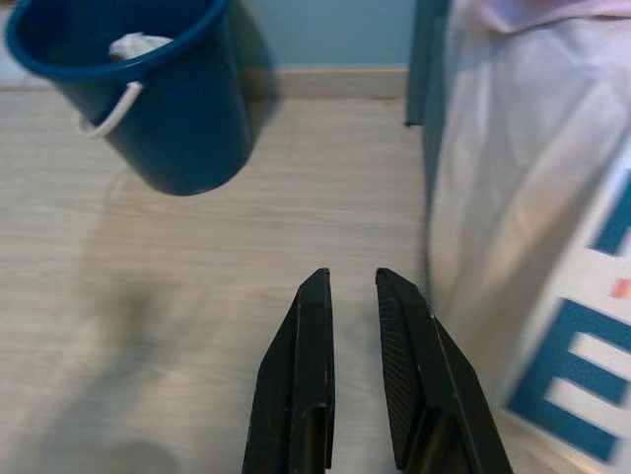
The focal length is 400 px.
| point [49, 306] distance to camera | 0.63 m |
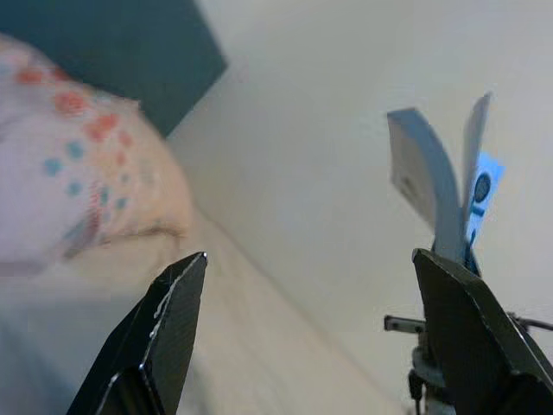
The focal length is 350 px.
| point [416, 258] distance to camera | 0.11 m |
